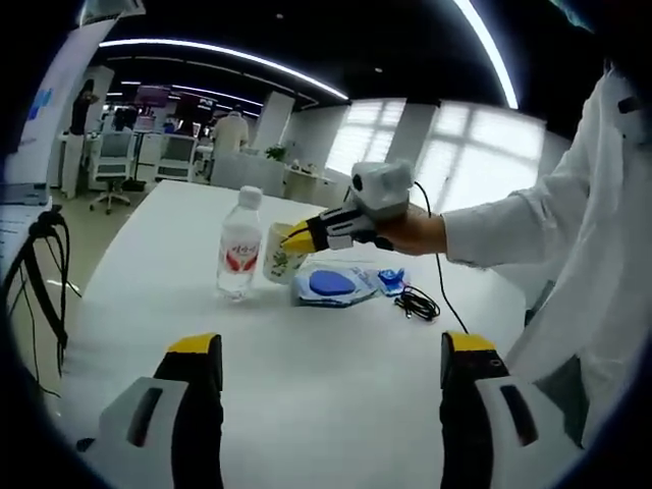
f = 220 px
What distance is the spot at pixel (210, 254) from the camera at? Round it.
The spot at pixel (210, 254) is at a depth of 0.40 meters.
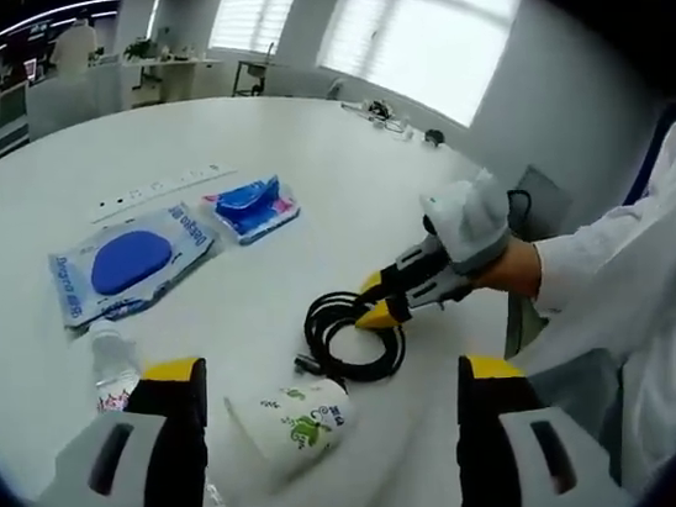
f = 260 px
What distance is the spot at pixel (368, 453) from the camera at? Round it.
The spot at pixel (368, 453) is at a depth of 0.18 meters.
